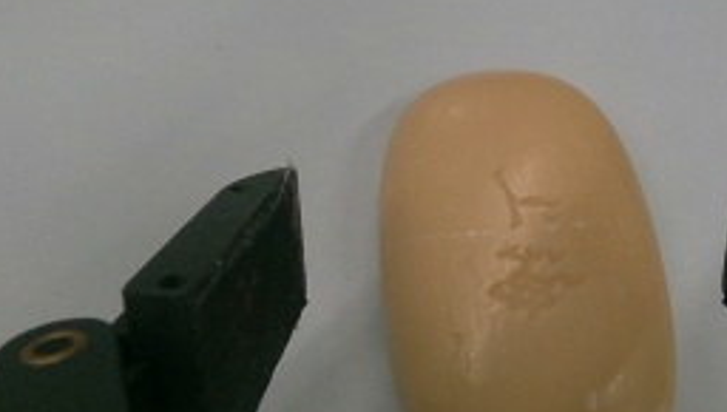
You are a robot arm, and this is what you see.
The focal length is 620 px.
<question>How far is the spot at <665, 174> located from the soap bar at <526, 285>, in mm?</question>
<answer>The distance is about 61 mm.</answer>
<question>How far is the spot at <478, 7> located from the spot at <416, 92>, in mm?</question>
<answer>The distance is about 34 mm.</answer>
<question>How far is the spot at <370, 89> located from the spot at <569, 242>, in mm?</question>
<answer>The distance is about 72 mm.</answer>
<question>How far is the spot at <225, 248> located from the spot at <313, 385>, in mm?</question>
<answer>The distance is about 69 mm.</answer>
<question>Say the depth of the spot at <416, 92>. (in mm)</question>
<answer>The camera is 164 mm from the spot at <416, 92>.</answer>
